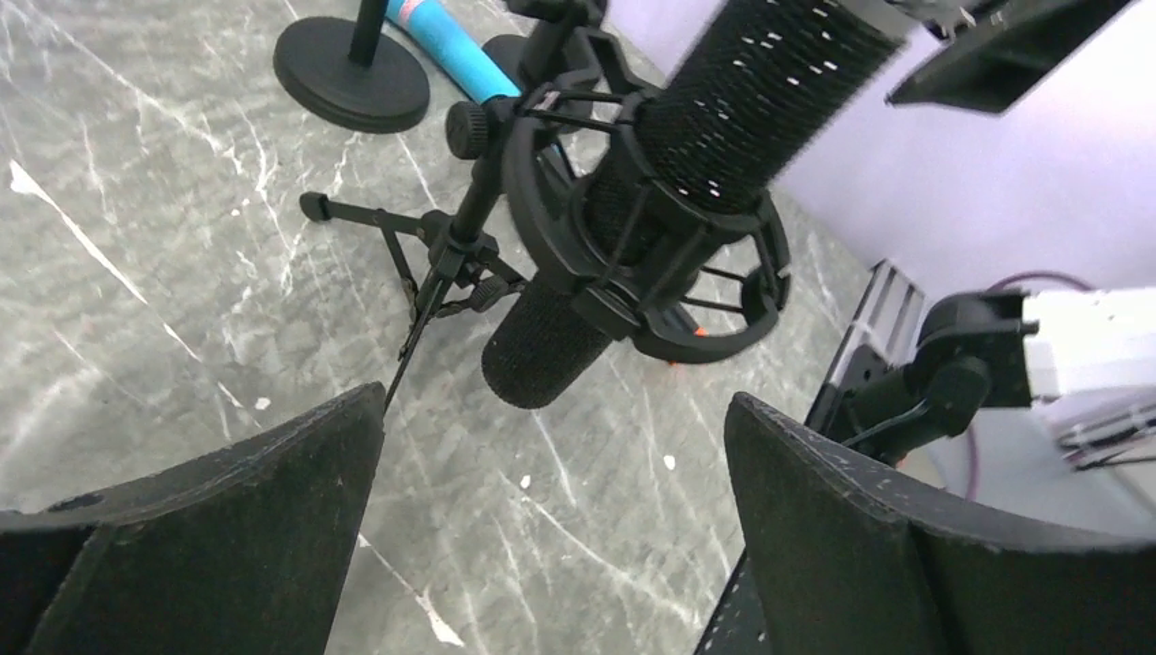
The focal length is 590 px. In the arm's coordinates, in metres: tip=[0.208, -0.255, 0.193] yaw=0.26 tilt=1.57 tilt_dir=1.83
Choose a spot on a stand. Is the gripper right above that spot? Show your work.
Stand: pixel (351, 75)
Going straight down, the gripper lands at: (389, 584)
Gap right in the picture ≈ -0.103 m
Gap up in the picture ≈ 0.324 m
Picture right, in the arm's axes = (cos(yaw), sin(yaw)) = (cos(0.26), sin(0.26)) = (0.966, 0.257)
Picture up, in the arm's axes = (-sin(yaw), cos(yaw)) = (-0.257, 0.966)
Move = gap right · picture right + gap up · picture up = -0.103 · (0.966, 0.257) + 0.324 · (-0.257, 0.966) = (-0.183, 0.287) m
Target = tip + move = (0.208, -0.255) + (-0.183, 0.287) = (0.025, 0.032) m
Length of the move = √((-0.183)² + 0.287²) = 0.340 m
Lined up (within 0.02 m)? 0.340 ≥ 0.02, so no
